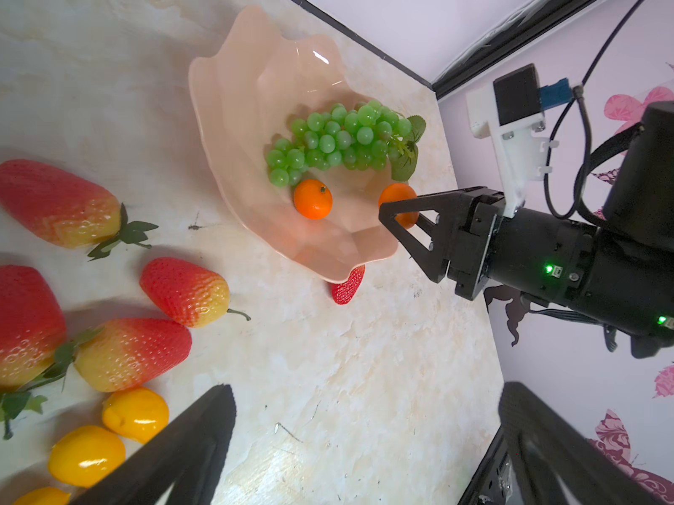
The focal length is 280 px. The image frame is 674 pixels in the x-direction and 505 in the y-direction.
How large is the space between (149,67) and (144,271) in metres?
0.16

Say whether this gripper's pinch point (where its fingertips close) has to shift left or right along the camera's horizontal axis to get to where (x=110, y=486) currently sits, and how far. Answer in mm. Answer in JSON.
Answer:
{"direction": "left", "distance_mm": 56}

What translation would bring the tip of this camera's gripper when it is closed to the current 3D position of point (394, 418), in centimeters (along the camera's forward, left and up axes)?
(26.4, -6.5, -15.0)

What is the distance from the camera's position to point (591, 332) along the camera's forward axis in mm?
543

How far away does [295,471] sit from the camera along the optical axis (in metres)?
0.27

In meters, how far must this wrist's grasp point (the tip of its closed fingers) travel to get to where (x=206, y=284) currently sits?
0.16

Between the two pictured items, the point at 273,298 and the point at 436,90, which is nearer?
the point at 273,298

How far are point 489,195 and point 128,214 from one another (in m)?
0.27

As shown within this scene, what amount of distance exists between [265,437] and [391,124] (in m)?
0.31

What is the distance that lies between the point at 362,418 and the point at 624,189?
30.9cm

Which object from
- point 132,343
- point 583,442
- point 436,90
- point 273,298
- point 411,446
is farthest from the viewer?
point 436,90

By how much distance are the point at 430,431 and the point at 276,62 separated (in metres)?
0.48

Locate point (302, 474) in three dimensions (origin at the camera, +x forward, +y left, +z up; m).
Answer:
(0.270, 0.030, -0.190)

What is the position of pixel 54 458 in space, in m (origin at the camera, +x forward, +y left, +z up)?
(0.167, 0.147, -0.101)

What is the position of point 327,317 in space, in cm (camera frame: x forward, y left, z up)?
(32.1, 0.8, -6.8)

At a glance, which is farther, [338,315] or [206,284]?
[338,315]

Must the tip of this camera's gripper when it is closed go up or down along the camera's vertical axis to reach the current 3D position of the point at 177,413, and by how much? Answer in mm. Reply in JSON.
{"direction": "down", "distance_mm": 60}

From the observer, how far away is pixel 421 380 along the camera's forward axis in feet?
1.35

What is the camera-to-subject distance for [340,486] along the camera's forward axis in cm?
29.2

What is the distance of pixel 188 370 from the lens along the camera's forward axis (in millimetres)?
227

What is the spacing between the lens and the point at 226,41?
0.23 meters

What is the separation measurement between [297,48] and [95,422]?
1.102 feet

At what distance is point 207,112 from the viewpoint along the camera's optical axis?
215 mm

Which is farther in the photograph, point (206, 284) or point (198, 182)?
point (198, 182)

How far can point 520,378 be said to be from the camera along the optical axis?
65.1cm

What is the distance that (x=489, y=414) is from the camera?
53.5 centimetres

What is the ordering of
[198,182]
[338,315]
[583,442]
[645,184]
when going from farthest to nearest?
[338,315]
[198,182]
[645,184]
[583,442]
